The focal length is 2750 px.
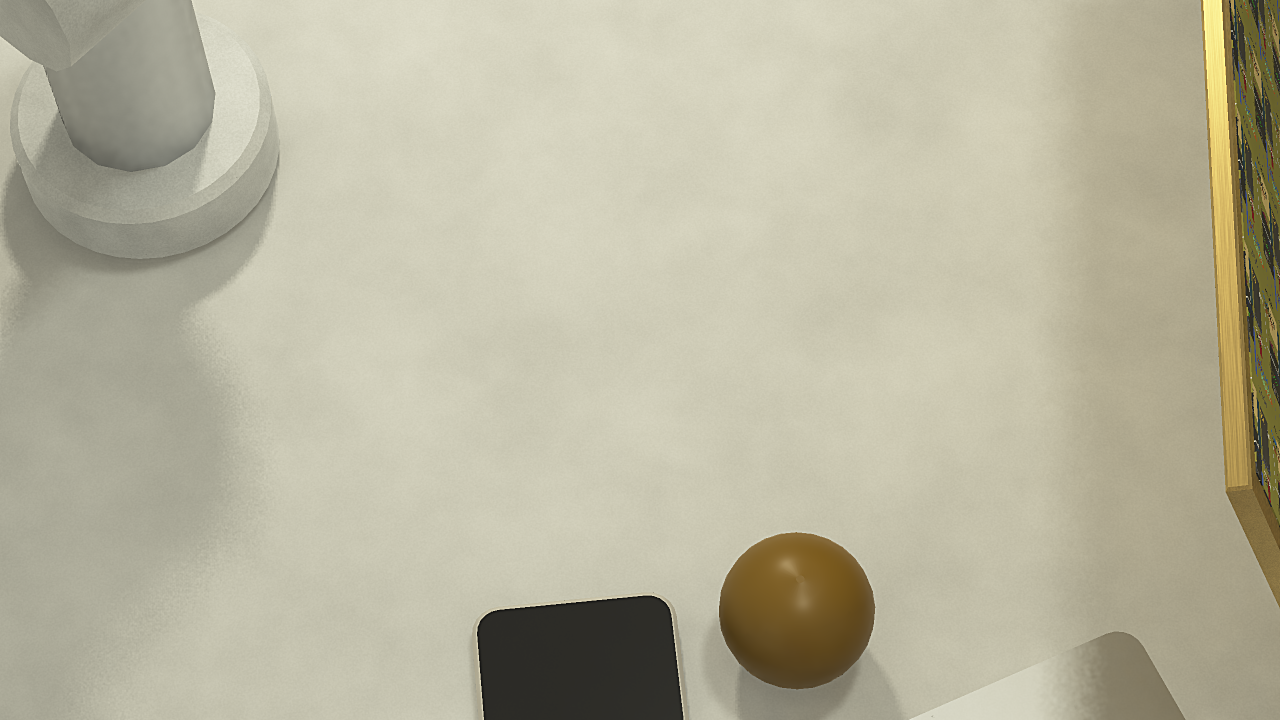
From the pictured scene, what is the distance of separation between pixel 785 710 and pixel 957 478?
0.117 metres

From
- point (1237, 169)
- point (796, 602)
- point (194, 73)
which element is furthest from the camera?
point (194, 73)

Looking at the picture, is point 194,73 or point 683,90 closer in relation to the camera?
point 194,73

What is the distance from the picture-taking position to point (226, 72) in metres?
1.104

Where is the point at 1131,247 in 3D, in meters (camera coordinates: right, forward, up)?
(0.197, 1.103, 0.045)

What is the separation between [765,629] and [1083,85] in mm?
301

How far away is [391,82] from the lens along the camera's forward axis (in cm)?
114.3

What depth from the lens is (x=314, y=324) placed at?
1089 mm

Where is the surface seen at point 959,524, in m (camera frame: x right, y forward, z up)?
(0.122, 1.046, -0.063)

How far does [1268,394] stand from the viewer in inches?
34.54

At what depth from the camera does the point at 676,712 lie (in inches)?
39.45

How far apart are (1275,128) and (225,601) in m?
0.424

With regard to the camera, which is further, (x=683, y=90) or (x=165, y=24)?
(x=683, y=90)

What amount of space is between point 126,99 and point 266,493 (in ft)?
0.521

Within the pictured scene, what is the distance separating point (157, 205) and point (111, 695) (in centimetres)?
19.4

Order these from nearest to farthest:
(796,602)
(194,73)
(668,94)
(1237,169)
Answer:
(1237,169), (796,602), (194,73), (668,94)

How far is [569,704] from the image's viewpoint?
1.004 meters

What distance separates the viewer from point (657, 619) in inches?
40.13

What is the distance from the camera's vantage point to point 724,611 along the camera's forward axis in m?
0.989

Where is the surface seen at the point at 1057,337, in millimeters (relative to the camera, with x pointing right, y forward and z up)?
(165, 1084, 9)

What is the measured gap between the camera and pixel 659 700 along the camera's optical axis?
39.54 inches

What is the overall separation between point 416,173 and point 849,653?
0.927ft
